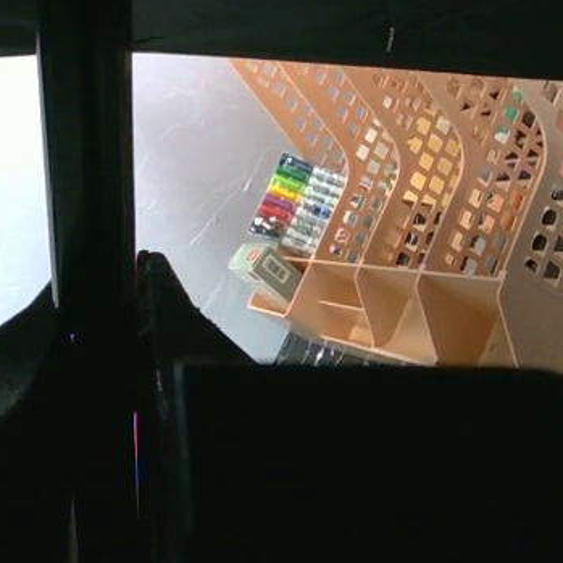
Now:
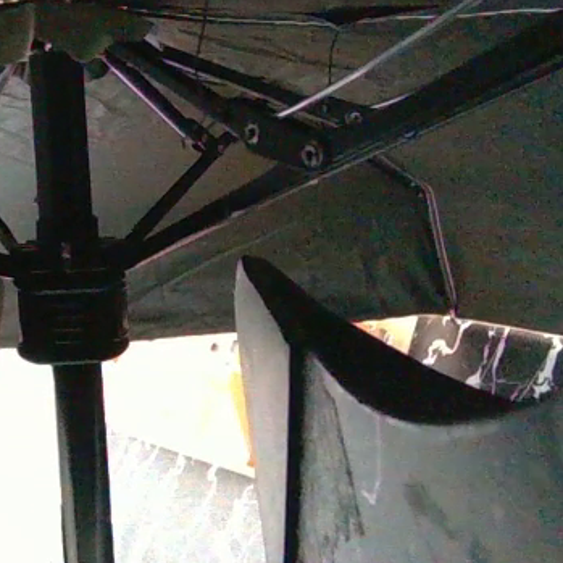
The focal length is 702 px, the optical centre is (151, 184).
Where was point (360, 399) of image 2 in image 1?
on the gripper
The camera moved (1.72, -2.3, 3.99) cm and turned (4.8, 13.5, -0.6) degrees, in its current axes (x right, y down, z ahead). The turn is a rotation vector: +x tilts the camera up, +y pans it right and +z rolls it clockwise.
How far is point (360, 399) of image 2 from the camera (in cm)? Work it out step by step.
Match in image 1: it moves with the camera, so can't triangulate
Depth by eye ≈ 6.7 cm
